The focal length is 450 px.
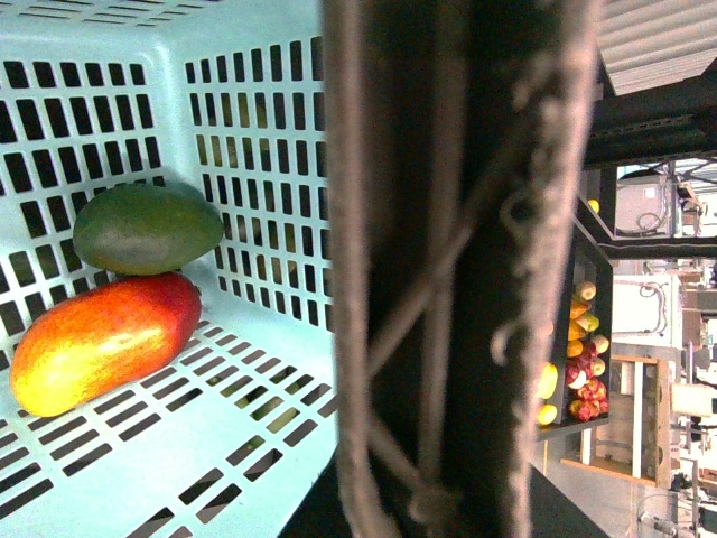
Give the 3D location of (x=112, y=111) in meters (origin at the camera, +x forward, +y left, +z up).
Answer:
(0.244, 0.135, 0.090)

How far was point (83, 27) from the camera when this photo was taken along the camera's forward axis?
8.58 inches

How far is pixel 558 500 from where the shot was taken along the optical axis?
59 millimetres

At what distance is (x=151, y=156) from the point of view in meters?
0.259

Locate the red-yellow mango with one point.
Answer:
(104,341)

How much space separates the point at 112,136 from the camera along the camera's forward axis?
246 millimetres

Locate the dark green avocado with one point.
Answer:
[147,228]

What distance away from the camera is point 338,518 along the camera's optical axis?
0.184 feet

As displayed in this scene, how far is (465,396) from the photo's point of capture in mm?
59

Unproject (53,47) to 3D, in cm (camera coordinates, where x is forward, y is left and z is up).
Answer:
(21.5, 14.8, 11.1)

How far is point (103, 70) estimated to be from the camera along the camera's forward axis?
0.236m

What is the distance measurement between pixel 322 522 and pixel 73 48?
0.261 m

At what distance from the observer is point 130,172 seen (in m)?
0.254
